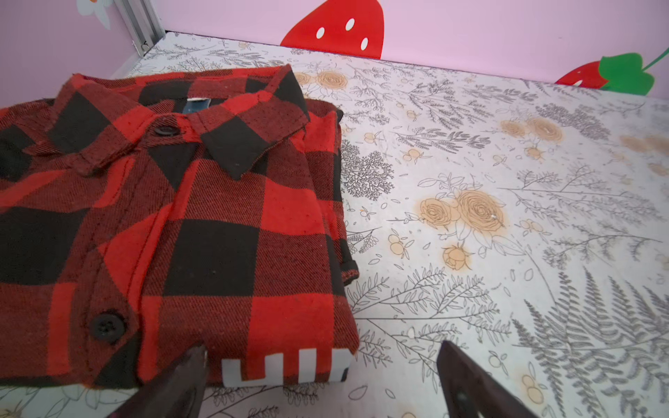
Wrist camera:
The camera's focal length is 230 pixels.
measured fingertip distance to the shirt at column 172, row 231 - 9 cm.
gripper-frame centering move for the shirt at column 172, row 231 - Left by 8 cm / up by 3 cm.
